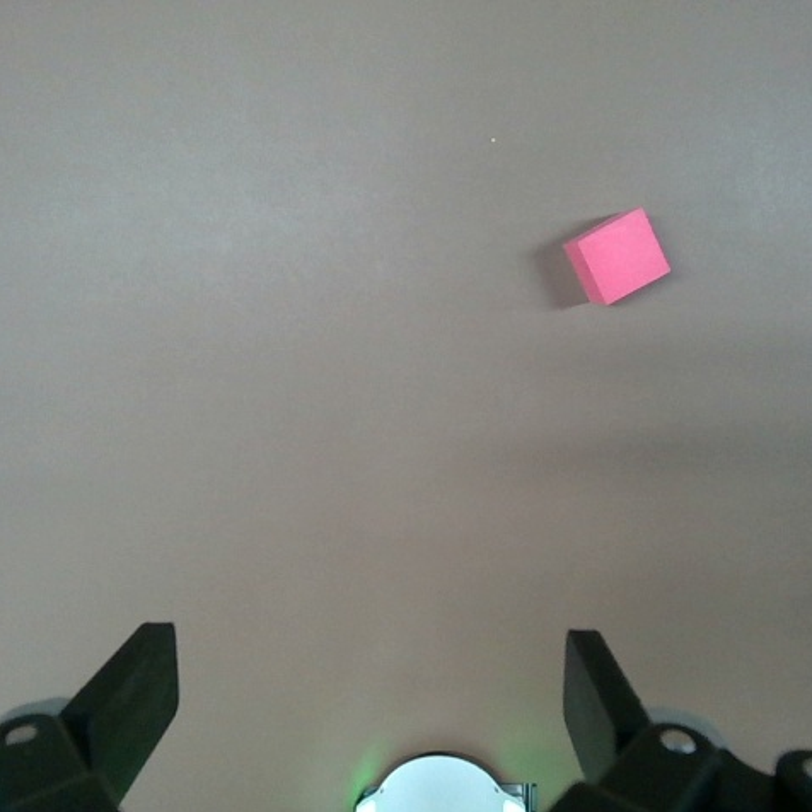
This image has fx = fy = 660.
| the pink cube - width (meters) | 0.069 |
